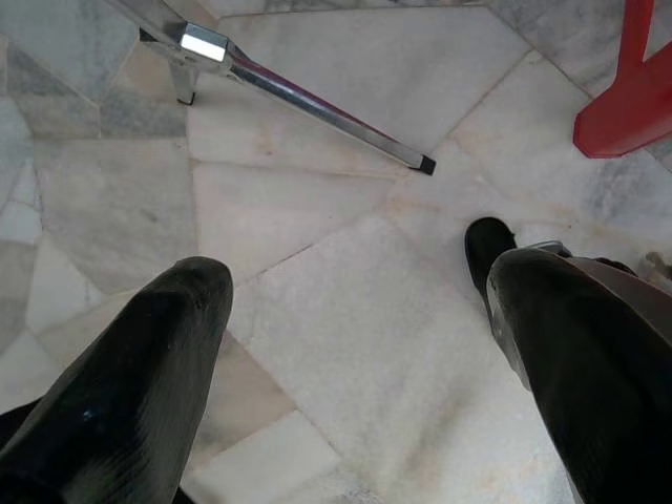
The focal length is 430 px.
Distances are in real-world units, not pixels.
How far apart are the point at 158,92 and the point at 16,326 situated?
1.696 feet

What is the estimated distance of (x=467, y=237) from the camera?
622 mm

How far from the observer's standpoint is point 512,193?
2.007 ft

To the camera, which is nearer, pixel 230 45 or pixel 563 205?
pixel 230 45

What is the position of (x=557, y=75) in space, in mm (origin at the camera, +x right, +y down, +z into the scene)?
(302, -246, 592)

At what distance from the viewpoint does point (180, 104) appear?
69.3 centimetres

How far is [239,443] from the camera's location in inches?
28.06

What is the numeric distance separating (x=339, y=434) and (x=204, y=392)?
647mm

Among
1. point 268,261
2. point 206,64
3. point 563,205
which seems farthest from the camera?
point 268,261

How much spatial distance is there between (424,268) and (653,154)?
34.4cm

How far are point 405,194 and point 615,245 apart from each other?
11.85 inches

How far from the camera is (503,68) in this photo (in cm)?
60.4

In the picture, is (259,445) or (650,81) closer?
(650,81)

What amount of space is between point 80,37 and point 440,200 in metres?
0.670

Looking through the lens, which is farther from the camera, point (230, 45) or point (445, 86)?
point (445, 86)

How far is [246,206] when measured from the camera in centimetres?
68.2

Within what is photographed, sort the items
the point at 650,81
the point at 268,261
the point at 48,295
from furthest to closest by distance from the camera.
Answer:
the point at 48,295 → the point at 268,261 → the point at 650,81

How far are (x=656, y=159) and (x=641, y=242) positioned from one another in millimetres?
114

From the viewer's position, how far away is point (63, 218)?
758 millimetres

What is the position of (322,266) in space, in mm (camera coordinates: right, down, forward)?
(-28, 24, 666)

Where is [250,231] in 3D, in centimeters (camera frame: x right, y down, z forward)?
(-14.5, -3.1, 68.4)

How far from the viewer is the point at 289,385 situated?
2.260 ft

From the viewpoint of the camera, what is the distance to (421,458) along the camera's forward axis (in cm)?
65.8
